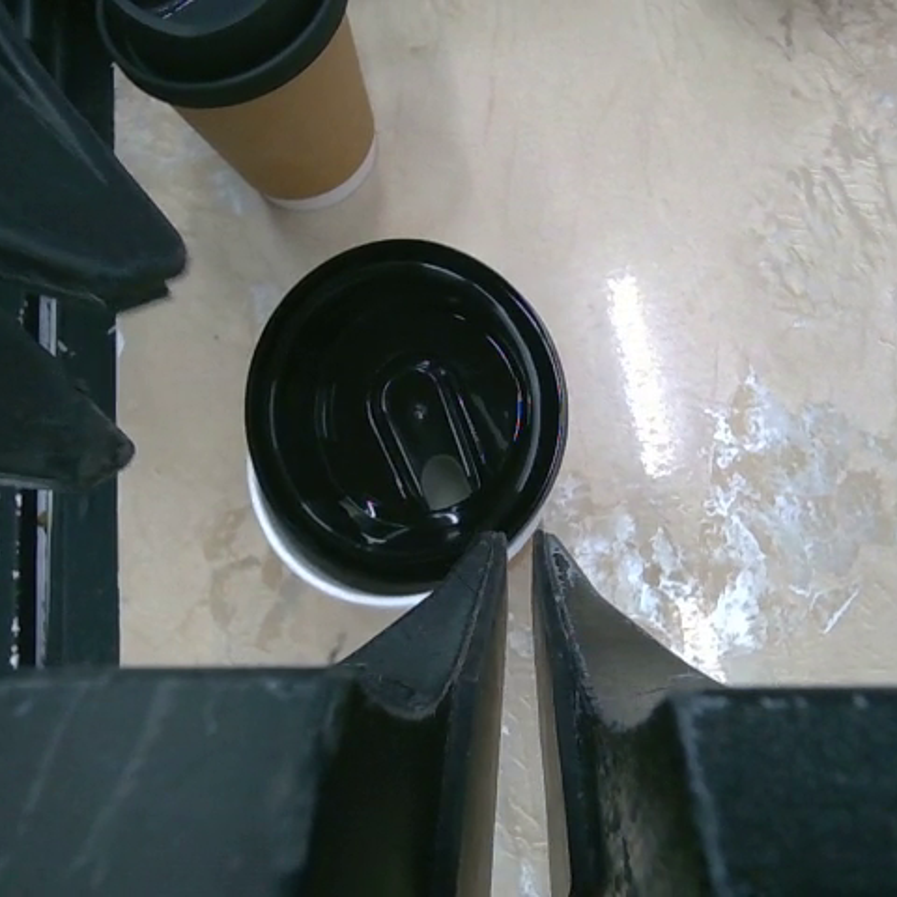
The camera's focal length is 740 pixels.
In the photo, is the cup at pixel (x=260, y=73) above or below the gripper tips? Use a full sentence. The cup at pixel (x=260, y=73) appears above the gripper tips in the photo.
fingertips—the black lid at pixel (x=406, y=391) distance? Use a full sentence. The black lid at pixel (x=406, y=391) is located 6.7 centimetres from the end effector's fingertips.
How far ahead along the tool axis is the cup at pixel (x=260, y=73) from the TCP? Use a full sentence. The along-axis distance from the fingertips to the cup at pixel (x=260, y=73) works out to 17.3 centimetres.
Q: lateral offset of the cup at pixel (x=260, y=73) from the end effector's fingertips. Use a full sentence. The side-to-side move that centers the gripper on the cup at pixel (x=260, y=73) is 8.7 centimetres to the left.
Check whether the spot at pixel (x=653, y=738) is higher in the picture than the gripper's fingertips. No.
